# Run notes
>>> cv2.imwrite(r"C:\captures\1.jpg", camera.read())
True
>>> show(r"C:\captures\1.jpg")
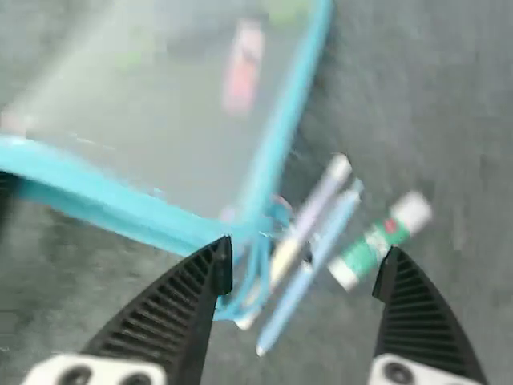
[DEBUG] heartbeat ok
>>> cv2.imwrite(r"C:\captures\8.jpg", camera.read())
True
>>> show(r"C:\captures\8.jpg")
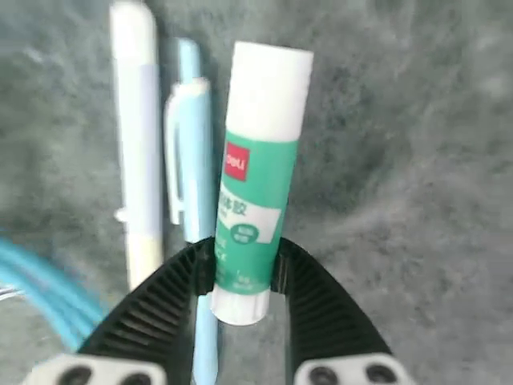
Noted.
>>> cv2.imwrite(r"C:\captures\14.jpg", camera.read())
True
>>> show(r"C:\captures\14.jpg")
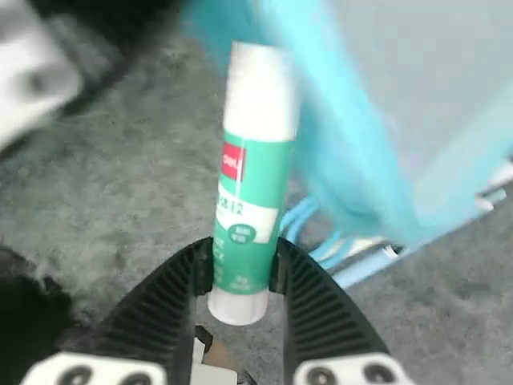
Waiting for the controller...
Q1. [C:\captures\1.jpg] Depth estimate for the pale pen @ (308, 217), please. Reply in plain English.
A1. Maybe 26.4 cm.

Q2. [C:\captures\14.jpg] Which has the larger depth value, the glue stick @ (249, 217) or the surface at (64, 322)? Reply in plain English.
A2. the surface at (64, 322)

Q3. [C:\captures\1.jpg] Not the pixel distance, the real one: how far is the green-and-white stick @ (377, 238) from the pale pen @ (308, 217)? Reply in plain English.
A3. About 5.4 cm.

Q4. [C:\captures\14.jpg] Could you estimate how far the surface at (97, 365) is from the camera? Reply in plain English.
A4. The surface at (97, 365) sits about 7.2 cm away.

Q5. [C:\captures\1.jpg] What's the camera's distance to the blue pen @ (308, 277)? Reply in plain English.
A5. It's roughly 26.6 cm from the lens.

